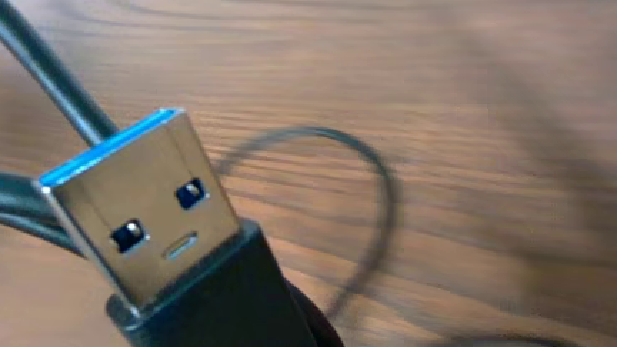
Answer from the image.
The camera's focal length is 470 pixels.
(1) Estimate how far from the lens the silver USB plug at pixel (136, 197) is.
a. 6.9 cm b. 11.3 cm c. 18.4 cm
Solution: a
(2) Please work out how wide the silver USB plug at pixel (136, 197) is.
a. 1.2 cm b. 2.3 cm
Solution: b
